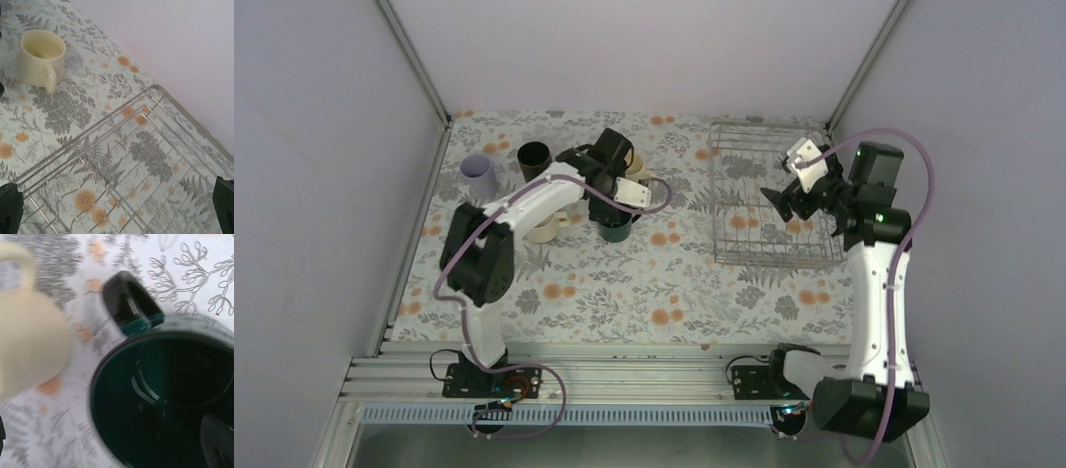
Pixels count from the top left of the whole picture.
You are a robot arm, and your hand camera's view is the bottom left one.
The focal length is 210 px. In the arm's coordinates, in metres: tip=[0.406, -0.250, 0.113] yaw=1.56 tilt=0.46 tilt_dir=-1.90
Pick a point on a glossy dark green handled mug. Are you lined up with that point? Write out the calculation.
Glossy dark green handled mug: pixel (191, 394)
Going straight down, the gripper lands at: (146, 364)
Error right in the image ≈ 0.035 m
Error up in the image ≈ -0.022 m
Image right, in the arm's axes = (cos(yaw), sin(yaw)) = (cos(1.56), sin(1.56)) = (0.011, 1.000)
Image up, in the arm's axes = (-sin(yaw), cos(yaw)) = (-1.000, 0.011)
Move = error right × image right + error up × image up = 0.035 × (0.011, 1.000) + (-0.022) × (-1.000, 0.011) = (0.022, 0.035) m
New position = tip + move = (0.406, -0.250) + (0.022, 0.035) = (0.428, -0.215) m
Distance to move = √(0.022² + 0.035²) = 0.041 m
Lined up (within 0.02 m)? 0.041 ≥ 0.02, so no
